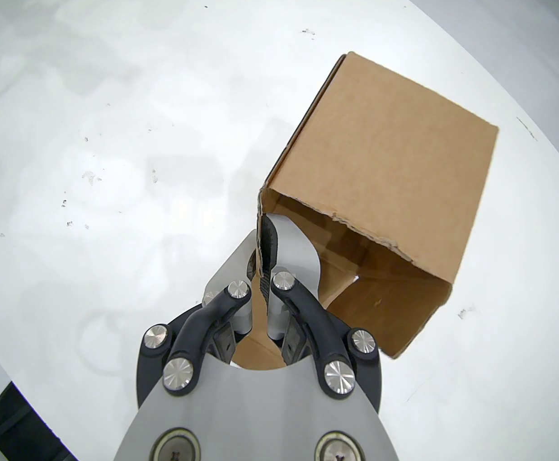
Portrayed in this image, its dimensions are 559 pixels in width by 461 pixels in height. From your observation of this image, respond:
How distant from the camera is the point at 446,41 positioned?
23.9cm

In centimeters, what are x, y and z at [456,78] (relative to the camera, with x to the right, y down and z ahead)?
(19.9, -17.0, 23.6)

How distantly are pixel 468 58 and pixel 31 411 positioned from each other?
1.934ft

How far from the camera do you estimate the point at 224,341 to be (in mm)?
77

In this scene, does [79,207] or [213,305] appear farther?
[79,207]

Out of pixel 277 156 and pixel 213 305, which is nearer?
pixel 213 305

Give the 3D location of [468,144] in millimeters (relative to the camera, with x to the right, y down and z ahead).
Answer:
(88, -40, 100)

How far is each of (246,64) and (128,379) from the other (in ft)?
1.045

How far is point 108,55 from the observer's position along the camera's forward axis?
0.204 metres

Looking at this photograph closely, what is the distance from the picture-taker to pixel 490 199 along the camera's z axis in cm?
22.5

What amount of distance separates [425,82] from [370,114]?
20.8 cm

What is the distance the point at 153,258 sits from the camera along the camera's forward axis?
0.617 ft

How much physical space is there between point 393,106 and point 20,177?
31.9 centimetres

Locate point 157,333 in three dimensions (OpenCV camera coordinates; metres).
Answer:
(-0.042, 0.035, 0.070)

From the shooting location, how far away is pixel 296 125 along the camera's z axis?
21.3 centimetres

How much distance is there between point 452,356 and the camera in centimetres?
20.4

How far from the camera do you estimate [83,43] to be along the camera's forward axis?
0.203m

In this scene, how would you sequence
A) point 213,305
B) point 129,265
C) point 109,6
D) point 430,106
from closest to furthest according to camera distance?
point 213,305 < point 430,106 < point 129,265 < point 109,6

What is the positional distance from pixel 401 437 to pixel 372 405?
21.3 centimetres

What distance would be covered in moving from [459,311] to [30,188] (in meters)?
0.432

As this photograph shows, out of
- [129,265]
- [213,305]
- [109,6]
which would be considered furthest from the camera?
[109,6]

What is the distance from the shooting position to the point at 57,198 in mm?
185

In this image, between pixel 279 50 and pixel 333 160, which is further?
pixel 279 50
